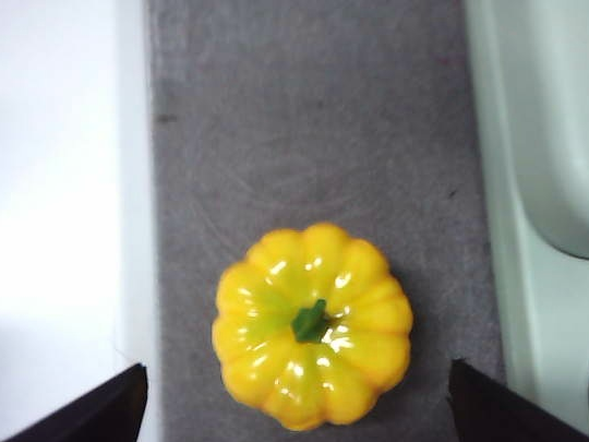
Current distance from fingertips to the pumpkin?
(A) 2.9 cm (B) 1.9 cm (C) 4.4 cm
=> C
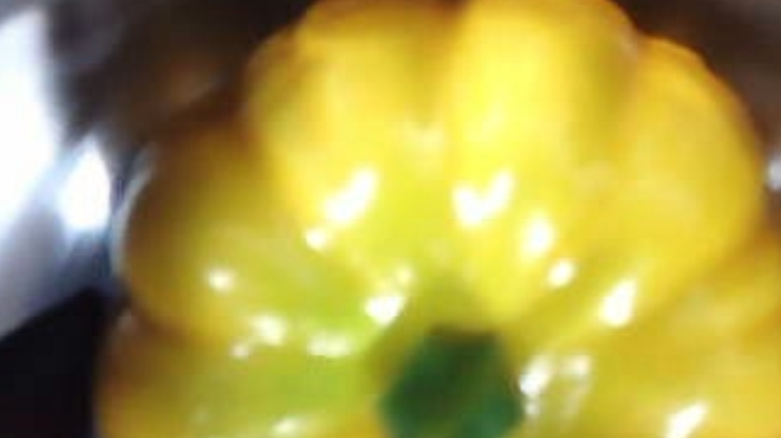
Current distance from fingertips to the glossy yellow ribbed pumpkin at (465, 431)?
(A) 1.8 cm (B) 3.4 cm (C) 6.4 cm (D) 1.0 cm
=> B
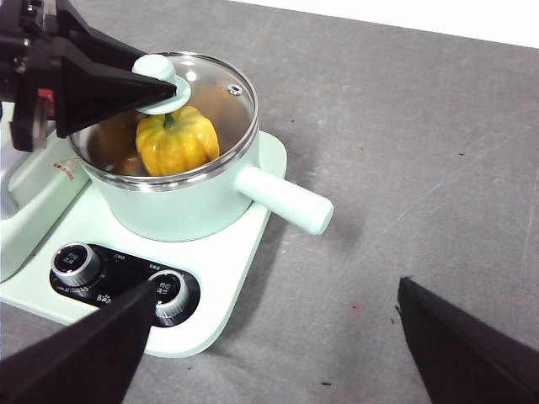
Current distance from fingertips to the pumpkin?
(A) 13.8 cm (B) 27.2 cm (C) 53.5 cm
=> B
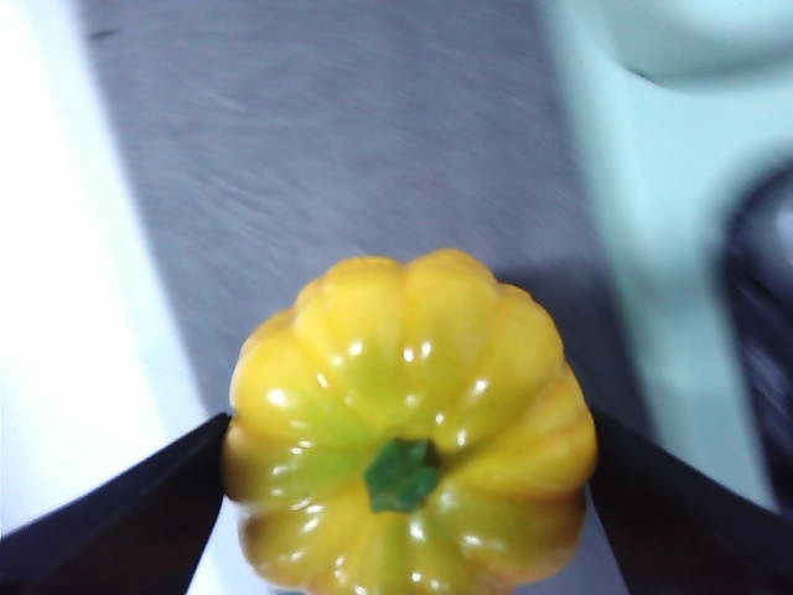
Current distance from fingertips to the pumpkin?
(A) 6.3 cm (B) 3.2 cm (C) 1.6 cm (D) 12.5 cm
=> B
